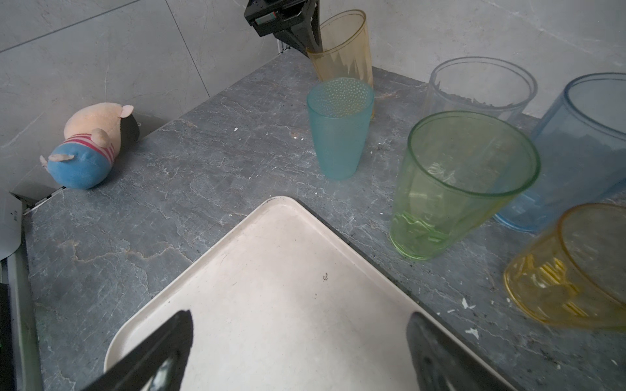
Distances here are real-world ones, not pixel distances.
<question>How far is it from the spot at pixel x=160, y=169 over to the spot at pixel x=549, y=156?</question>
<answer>Just about 52.5 cm.</answer>
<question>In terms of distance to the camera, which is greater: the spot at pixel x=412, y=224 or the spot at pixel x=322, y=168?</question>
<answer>Looks like the spot at pixel x=322, y=168.</answer>
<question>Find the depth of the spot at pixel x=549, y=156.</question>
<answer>Approximately 19.0 cm.</answer>
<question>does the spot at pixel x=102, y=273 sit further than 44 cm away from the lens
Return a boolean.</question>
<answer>false</answer>
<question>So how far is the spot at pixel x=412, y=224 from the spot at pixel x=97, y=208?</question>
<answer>My estimate is 48.1 cm.</answer>
